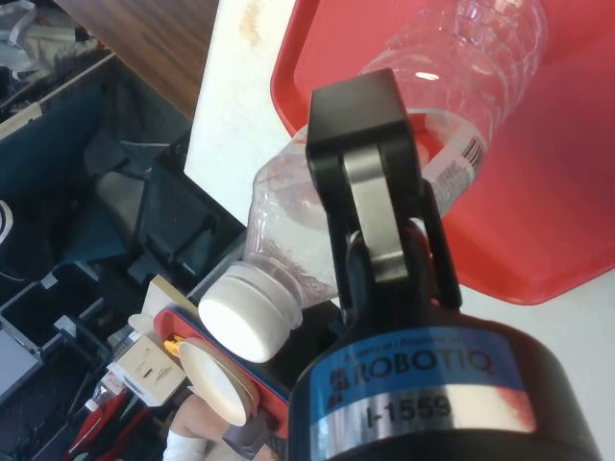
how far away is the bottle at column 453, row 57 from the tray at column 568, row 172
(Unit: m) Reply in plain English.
Estimated: 0.16 meters.
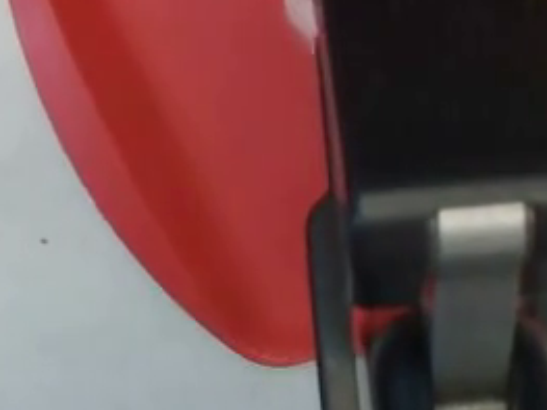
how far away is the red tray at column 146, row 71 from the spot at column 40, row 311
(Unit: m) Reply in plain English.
Estimated: 0.13 meters.
